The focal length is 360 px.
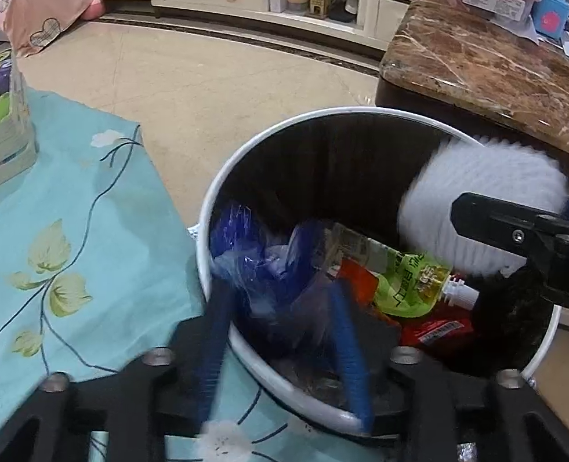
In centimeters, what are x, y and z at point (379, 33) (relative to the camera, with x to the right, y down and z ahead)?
(33.9, -68.9, 109.2)

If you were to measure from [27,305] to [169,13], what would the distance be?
169.6 centimetres

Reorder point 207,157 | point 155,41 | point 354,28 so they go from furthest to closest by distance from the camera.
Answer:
point 155,41
point 354,28
point 207,157

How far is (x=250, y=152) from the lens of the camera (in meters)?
0.197

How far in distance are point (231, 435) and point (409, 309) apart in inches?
5.83

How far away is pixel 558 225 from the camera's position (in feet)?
0.302

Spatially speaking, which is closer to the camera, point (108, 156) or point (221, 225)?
point (221, 225)

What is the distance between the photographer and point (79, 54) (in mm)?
1317

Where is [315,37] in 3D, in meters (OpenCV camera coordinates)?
(0.124, -0.744, 1.232)

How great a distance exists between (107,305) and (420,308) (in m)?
0.193

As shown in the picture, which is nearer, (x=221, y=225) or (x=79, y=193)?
(x=221, y=225)

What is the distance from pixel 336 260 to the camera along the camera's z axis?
0.269 meters

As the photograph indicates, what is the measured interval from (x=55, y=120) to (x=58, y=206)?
11.6cm

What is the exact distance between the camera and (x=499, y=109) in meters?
0.326

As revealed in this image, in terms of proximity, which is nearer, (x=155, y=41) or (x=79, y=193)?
(x=79, y=193)

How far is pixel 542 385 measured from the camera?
0.535 metres

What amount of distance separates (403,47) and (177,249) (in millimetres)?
375

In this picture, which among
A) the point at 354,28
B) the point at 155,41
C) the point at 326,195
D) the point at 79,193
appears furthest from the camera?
the point at 155,41

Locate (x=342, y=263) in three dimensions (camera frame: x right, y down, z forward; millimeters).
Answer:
(42, 24, 255)

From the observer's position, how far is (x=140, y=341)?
0.157 metres

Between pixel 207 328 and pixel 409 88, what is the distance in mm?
360

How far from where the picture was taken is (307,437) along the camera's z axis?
0.428 ft

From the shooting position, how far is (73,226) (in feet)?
0.653
